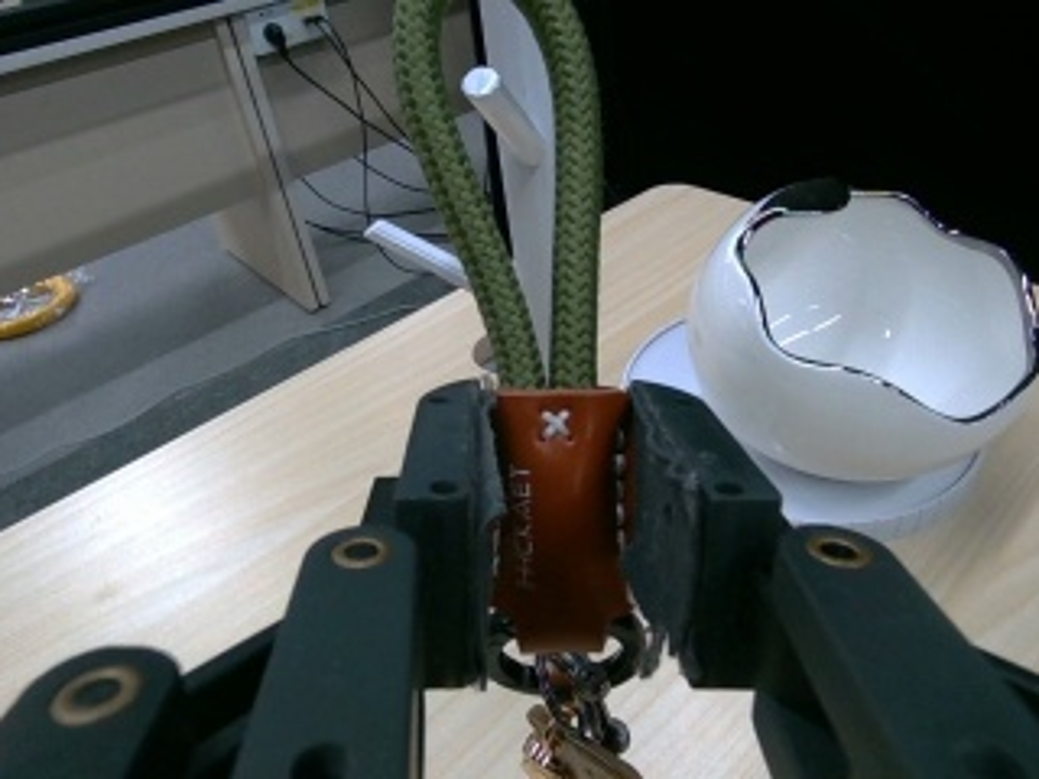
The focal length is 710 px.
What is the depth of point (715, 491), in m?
0.076
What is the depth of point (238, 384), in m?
1.755
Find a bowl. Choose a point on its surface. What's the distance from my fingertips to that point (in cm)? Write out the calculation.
Where the fingertips would meet: pixel (560, 436), depth ≈ 11.4 cm
Bowl: pixel (865, 316), depth ≈ 32.1 cm
Ahead = object depth - fingertip depth = 32.1 - 11.4 = 20.7 cm
Right of the fingertips ≈ 15.7 cm
Down from the fingertips ≈ -4.1 cm
Distance = √(ahead² + right² + down²) = √(20.7² + 15.7² + (-4.1)²) = 26.3 cm
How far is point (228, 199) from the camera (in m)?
1.653
